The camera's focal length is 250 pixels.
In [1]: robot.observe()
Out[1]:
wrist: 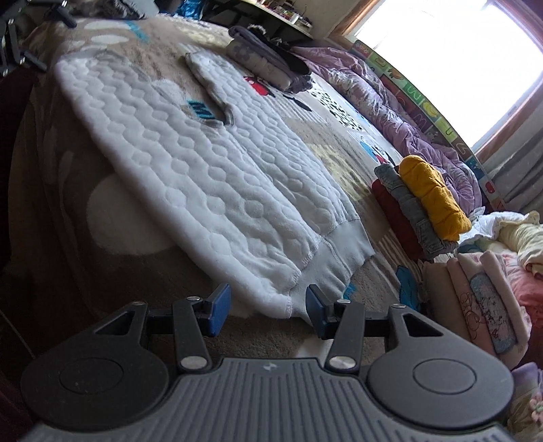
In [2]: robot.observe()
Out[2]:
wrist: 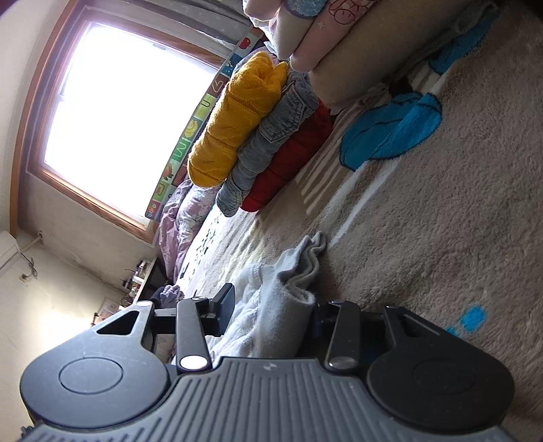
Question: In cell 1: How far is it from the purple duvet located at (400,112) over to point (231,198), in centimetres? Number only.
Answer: 168.2

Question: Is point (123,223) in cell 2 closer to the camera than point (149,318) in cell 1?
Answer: No

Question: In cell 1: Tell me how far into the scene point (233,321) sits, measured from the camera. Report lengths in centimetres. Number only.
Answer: 18.1

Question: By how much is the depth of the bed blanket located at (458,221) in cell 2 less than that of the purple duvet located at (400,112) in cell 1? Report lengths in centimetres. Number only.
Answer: 132.2

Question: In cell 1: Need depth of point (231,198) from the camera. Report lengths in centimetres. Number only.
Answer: 22.8

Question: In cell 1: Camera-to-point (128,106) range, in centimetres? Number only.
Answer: 22.6

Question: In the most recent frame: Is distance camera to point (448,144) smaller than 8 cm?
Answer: No

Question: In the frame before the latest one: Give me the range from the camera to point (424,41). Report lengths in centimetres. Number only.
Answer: 121.9

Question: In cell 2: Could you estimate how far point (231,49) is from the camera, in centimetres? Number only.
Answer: 133.0

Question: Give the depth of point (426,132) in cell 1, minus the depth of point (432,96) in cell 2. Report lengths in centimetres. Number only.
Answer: 129.6

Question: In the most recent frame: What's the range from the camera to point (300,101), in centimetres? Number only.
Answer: 24.8

